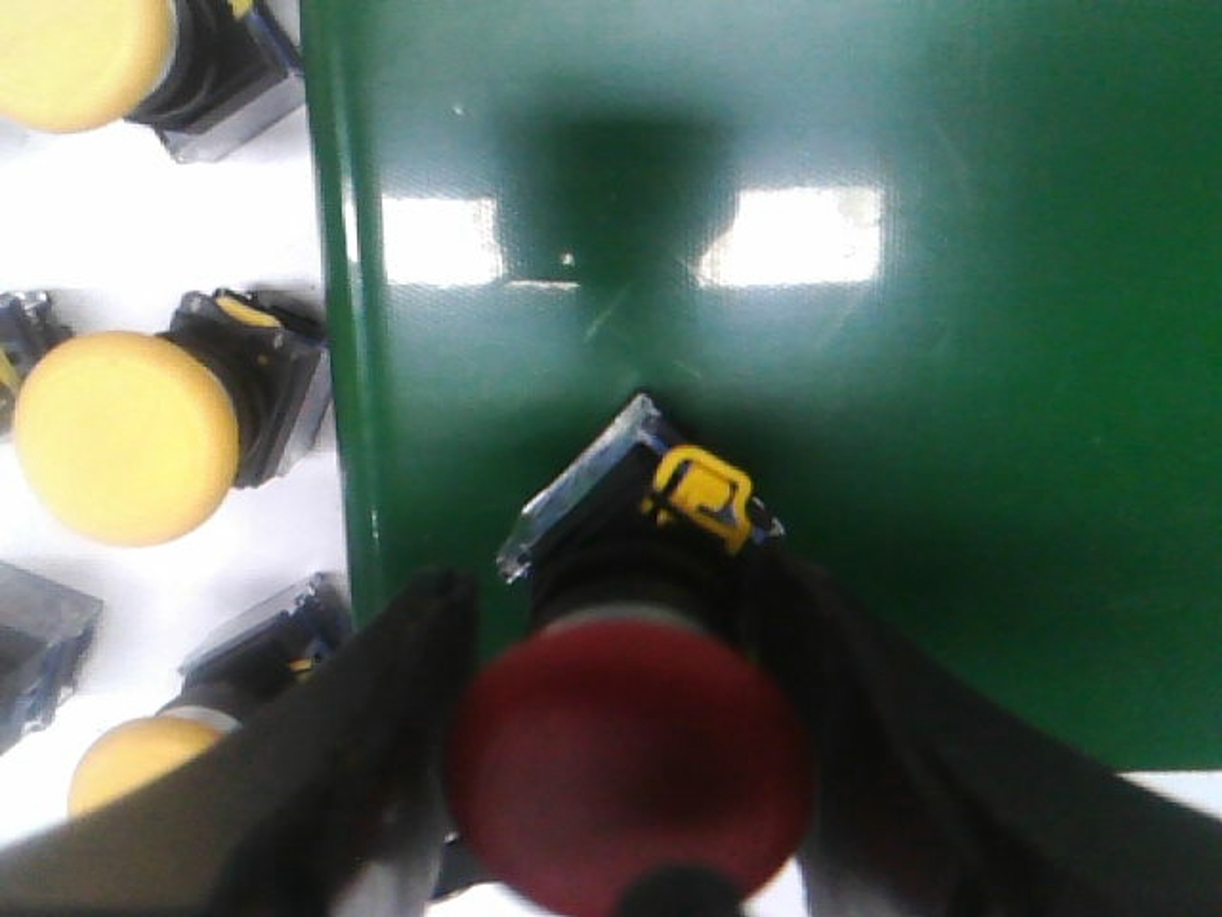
Input: How far off is the yellow button near [125, 425] from whoever took this picture?
(A) 166mm
(B) 111mm
Output: (A) 166mm
Input: How far off is the red button near [621, 749] from whoever took this picture?
(A) 207mm
(B) 96mm
(C) 141mm
Output: (B) 96mm
Input: Before I do anything, I need to know how wide the yellow button near [125, 425] is.
(A) 23mm
(B) 39mm
Output: (B) 39mm
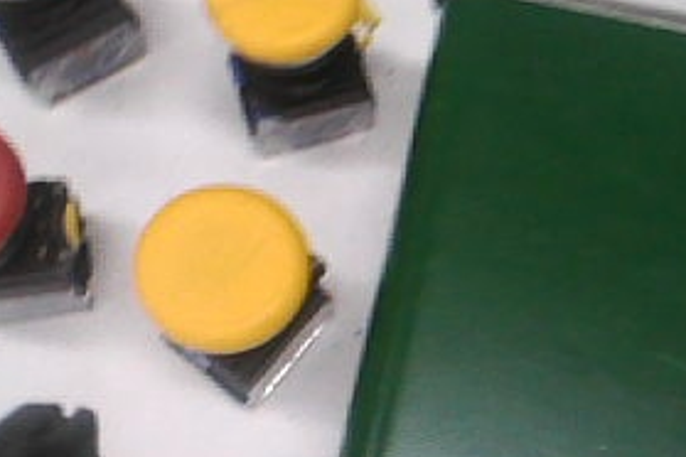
Input: How far off is the yellow button near [220, 254] from whoever took this picture?
(A) 265mm
(B) 147mm
Output: (A) 265mm
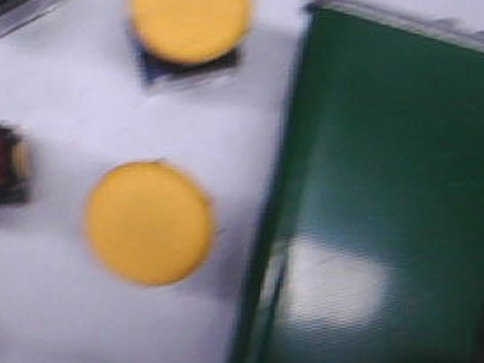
Input: How far off is the yellow button near [148, 219] from whoever took this picture?
(A) 449mm
(B) 1368mm
(C) 783mm
(D) 257mm
Output: (D) 257mm
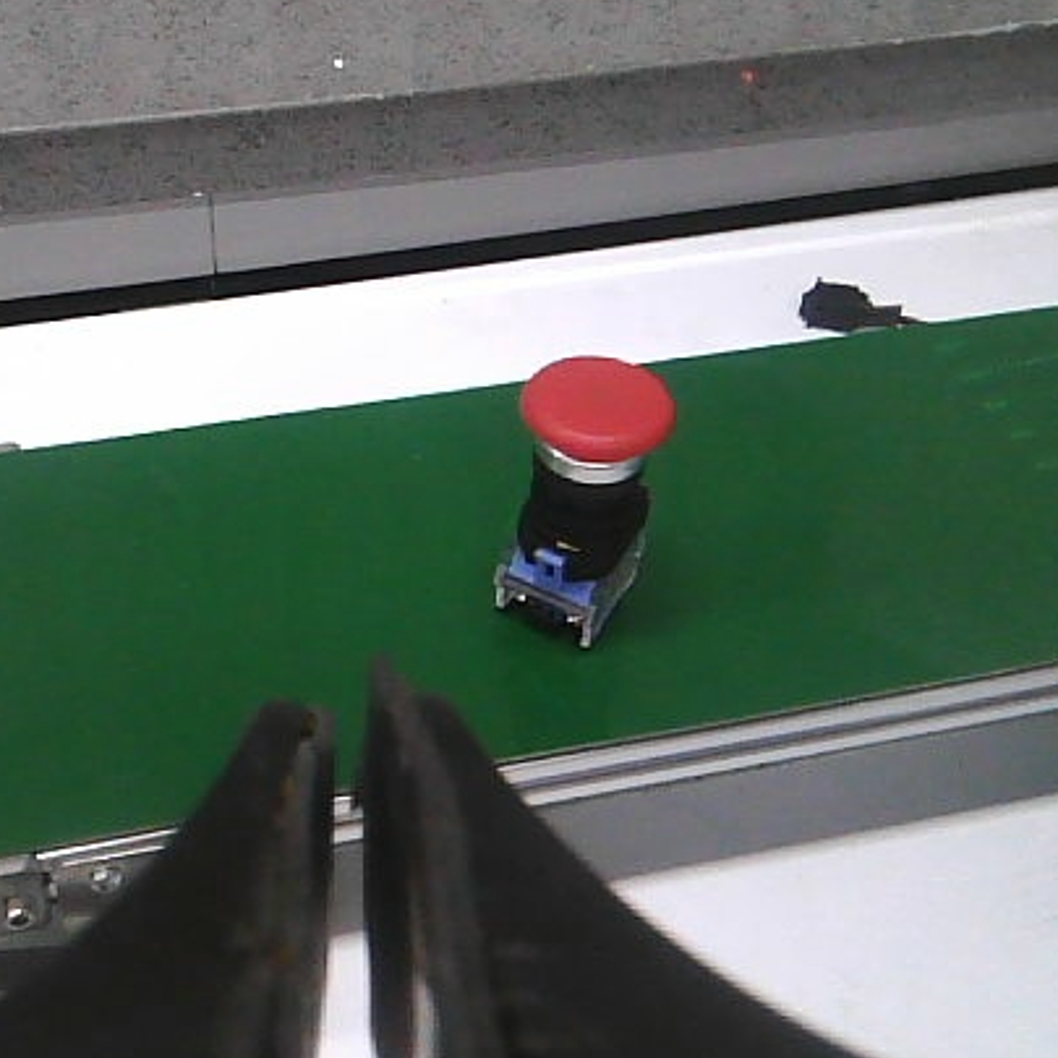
Input: How far off is the green conveyor belt from whoever took this picture?
(A) 769mm
(B) 361mm
Output: (B) 361mm
